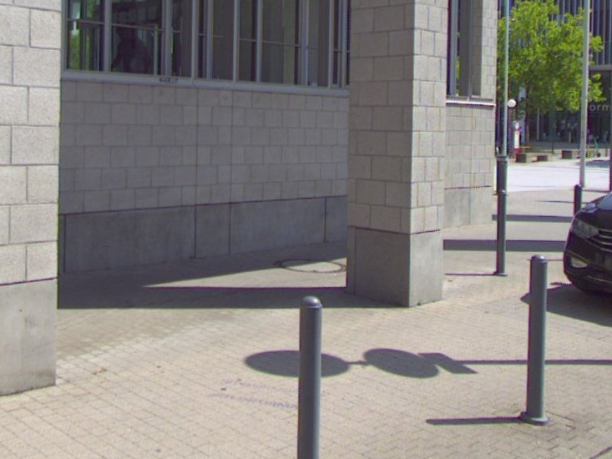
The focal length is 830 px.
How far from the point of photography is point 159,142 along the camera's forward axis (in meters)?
8.13

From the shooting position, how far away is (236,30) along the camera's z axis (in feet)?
28.8

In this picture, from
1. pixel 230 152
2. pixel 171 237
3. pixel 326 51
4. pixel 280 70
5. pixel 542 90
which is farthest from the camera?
pixel 542 90

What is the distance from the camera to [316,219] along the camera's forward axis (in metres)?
10.0

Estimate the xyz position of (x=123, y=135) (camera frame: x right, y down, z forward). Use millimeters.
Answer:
(-1756, -859, 7776)

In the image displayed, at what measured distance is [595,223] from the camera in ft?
24.9

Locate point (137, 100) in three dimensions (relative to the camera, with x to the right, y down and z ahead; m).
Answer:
(-1.63, -1.19, 7.83)

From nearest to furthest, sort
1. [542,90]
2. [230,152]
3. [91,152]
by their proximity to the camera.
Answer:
[91,152] → [230,152] → [542,90]

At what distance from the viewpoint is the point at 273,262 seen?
334 inches

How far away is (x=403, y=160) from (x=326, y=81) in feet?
11.2

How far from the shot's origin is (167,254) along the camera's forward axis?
834cm

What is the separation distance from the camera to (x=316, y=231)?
1003 cm

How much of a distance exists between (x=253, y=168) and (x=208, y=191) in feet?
2.38

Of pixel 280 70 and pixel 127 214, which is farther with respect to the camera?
pixel 280 70

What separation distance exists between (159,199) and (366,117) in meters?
2.32

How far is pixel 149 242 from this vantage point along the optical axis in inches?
320

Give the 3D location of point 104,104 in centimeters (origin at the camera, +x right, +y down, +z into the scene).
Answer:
(-189, -112, 757)

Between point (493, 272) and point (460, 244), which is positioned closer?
point (493, 272)

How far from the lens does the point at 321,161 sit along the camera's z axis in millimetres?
10028

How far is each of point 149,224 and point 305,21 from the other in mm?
3574

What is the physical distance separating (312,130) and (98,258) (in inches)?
129

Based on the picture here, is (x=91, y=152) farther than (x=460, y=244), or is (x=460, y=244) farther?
(x=460, y=244)

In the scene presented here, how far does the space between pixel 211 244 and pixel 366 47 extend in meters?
2.81
